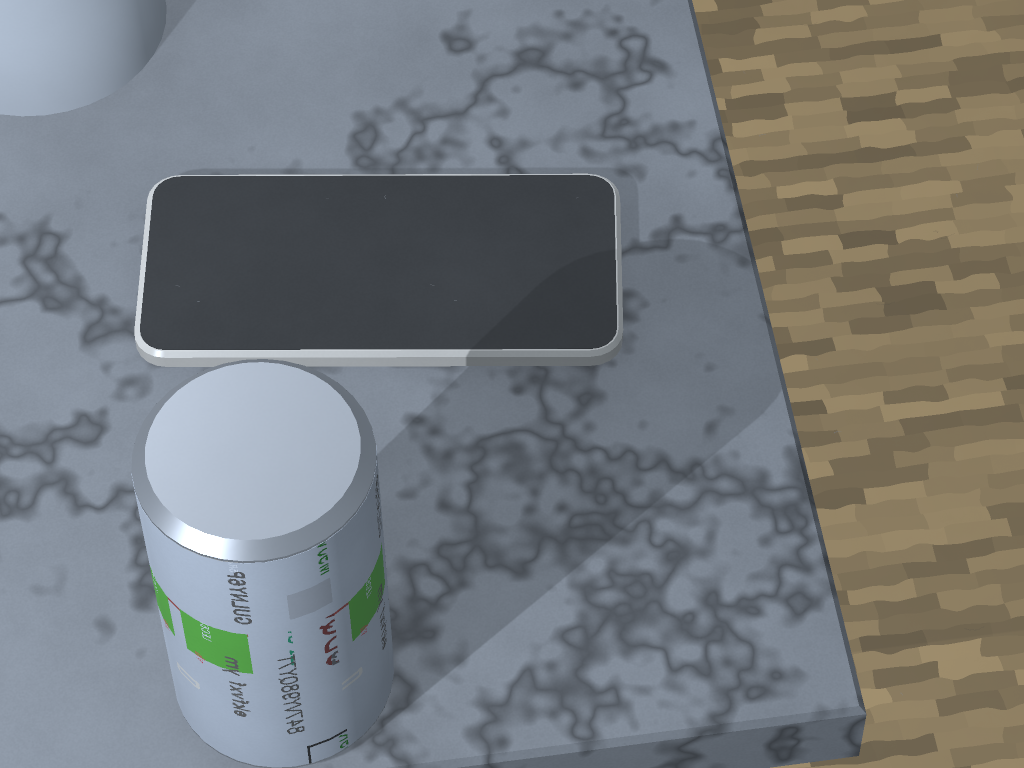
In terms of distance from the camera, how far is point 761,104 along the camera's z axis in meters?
2.164

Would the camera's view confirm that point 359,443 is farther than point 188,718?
No

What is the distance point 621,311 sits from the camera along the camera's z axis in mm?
957

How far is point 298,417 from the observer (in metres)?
0.792

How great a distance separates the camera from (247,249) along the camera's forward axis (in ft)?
3.188

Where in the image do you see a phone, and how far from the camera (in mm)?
(381,270), 966 mm

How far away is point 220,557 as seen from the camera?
77.1 cm

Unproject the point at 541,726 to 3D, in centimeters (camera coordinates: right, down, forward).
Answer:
(0.9, 10.2, 87.5)

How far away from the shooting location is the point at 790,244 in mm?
2087

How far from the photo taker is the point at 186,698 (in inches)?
33.65

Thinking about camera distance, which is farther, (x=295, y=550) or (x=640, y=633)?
(x=640, y=633)

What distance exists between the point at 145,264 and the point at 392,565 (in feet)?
0.462

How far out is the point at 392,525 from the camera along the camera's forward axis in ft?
3.009

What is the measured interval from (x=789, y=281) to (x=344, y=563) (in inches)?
51.37

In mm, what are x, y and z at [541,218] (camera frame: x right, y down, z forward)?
(10, -55, 978)

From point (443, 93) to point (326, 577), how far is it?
281 mm

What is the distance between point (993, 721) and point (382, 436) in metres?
1.005
